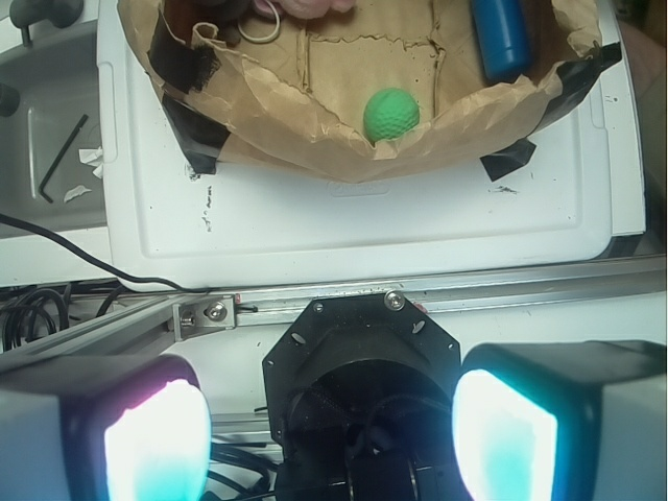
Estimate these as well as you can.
Give a pixel on the ball, and its distance along the optical axis in cm. (x=391, y=113), 26 cm
Find a white tray. Give the pixel, then the depth in cm. (x=366, y=230), 28 cm
I want to know how far the spot at pixel (x=378, y=265) is from the camera. Roughly is fine. 28 cm
How far apart are the spot at pixel (x=657, y=126) and the spot at pixel (x=270, y=69) in real space, point to point? Roughly is fine. 35 cm
